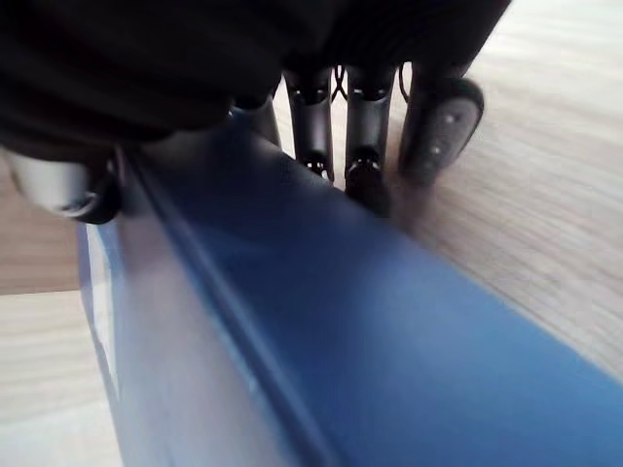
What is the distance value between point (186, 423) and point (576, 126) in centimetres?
16.5

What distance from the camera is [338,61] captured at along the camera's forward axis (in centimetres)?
7.0

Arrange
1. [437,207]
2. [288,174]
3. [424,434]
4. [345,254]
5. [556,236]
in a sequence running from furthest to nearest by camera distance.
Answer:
[437,207]
[556,236]
[288,174]
[345,254]
[424,434]

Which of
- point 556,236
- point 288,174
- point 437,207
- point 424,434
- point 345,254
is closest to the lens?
point 424,434

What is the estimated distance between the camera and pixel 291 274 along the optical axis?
6.1 cm

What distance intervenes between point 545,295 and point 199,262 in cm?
12.0

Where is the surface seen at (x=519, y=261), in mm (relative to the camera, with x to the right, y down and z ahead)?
(85, 4, 118)

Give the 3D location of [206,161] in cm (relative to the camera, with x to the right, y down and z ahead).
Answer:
(-2.7, -2.6, 9.2)

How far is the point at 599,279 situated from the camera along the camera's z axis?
103mm

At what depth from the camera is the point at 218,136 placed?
104 mm

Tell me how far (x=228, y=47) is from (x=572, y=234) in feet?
0.418

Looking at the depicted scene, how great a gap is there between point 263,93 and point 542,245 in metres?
0.115

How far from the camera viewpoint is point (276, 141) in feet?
0.424

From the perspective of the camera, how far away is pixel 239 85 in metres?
0.058

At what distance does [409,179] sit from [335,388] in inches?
5.14

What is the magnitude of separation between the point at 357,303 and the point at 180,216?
0.045 meters

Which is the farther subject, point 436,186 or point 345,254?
point 436,186

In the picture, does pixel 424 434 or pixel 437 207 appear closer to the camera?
pixel 424 434

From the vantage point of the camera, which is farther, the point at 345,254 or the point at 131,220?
the point at 131,220

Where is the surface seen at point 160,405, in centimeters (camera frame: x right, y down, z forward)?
(-4.9, 5.6, 11.2)

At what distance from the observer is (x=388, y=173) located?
0.161 meters

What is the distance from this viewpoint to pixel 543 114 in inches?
4.90

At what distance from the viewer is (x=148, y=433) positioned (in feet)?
0.432
